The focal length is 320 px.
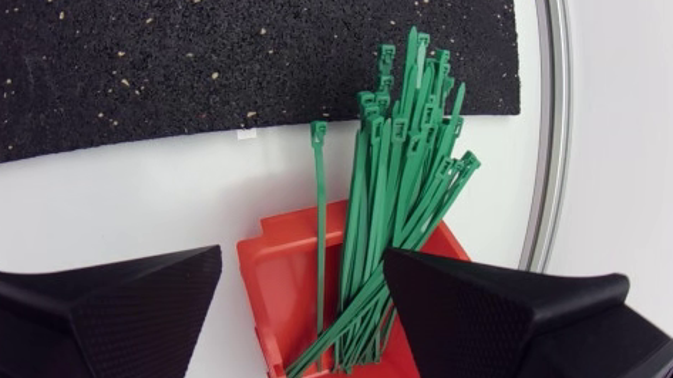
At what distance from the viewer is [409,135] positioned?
0.551 ft

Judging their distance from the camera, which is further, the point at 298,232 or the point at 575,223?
the point at 575,223

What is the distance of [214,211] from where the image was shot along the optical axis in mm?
236

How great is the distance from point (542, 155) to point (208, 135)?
1.398ft

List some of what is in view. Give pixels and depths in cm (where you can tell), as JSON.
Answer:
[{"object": "box", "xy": [278, 272], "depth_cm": 27.3}, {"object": "ties", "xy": [399, 174]}]

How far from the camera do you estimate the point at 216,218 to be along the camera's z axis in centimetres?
23.8

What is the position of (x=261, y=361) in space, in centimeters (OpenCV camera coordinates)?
(-7.4, 18.1, 29.6)

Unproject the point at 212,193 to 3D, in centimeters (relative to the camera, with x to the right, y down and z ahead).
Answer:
(-9.3, 0.4, 23.2)

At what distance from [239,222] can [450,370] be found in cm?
20.4

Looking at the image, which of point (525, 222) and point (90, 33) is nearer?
point (90, 33)

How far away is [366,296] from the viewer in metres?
0.247

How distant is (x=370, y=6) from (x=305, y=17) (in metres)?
0.058

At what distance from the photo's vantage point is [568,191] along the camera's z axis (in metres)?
0.396

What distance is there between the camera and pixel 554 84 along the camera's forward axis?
1.164 ft

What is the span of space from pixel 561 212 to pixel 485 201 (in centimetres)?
17.2

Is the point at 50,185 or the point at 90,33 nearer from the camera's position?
the point at 90,33

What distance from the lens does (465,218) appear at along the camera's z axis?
35.6cm

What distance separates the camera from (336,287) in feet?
0.950
